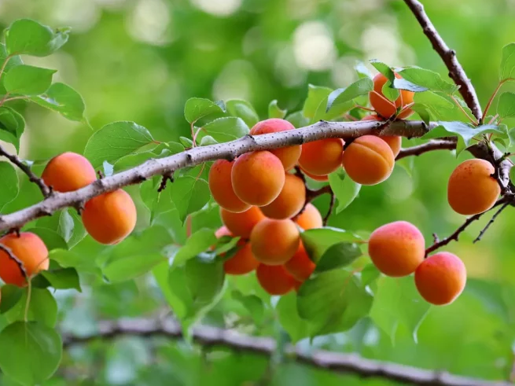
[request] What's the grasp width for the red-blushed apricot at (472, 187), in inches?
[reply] 1.5in
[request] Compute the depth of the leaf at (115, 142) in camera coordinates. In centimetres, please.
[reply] 75.5cm
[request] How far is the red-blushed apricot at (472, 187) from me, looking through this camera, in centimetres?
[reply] 70.7cm
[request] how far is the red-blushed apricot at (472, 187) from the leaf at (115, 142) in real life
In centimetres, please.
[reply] 27.6cm
